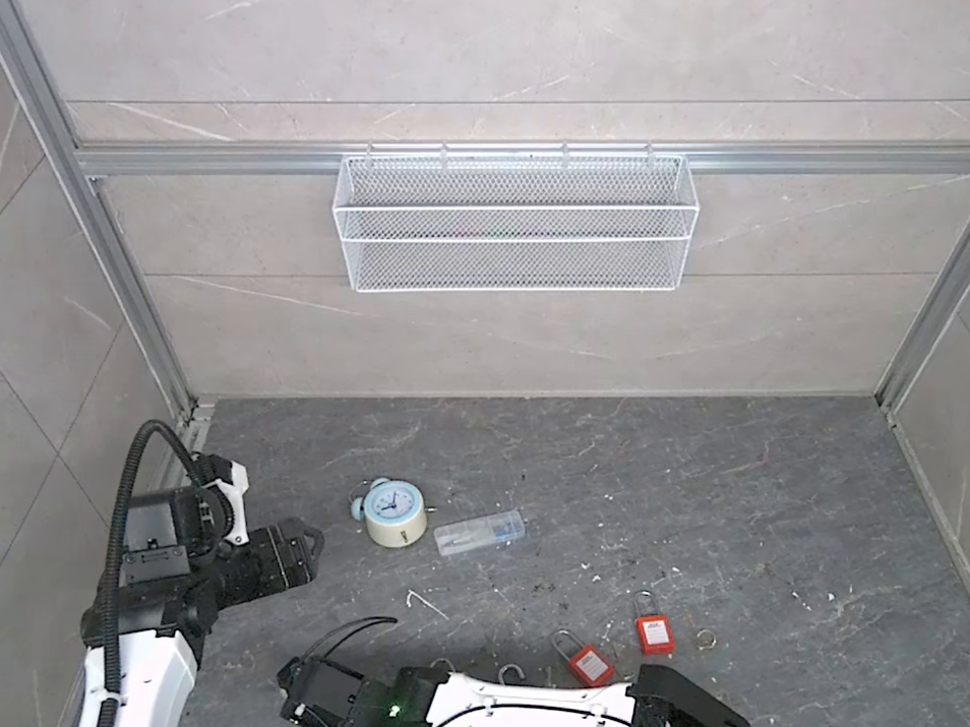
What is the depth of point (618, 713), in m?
0.546
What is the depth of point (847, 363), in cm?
123.1
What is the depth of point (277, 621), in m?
0.979
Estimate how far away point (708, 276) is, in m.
1.075
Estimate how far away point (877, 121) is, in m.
0.922
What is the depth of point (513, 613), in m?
0.986
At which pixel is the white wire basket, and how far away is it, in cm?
(389, 241), 101.2 cm
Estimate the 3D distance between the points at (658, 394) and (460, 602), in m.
0.511
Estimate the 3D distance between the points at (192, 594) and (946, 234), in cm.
106.4
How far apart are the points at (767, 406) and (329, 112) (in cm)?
80.1
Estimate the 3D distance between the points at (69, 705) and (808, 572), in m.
0.998
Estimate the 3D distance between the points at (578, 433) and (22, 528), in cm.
76.5
